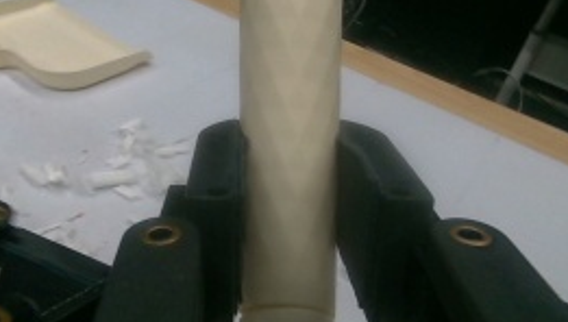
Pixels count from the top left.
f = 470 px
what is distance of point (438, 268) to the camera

roughly 71 mm

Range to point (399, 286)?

roughly 82 mm

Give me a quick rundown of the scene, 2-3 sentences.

A black gripper has its two fingers closed around a cream, handle-like cylinder with a faceted surface. Behind it are a pile of torn white scraps and, at the upper left, part of a cream object that looks like a dustpan. Everything sits over a pale tabletop with a wood-coloured edge, and the area beyond is dark.

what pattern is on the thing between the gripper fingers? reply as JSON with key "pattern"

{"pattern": "diamond-shaped facets"}

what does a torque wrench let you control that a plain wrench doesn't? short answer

how tightly a fastener is turned

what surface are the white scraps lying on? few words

a pale grey-white tabletop

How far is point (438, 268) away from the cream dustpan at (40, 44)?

roughly 464 mm

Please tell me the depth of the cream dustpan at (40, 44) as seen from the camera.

roughly 435 mm

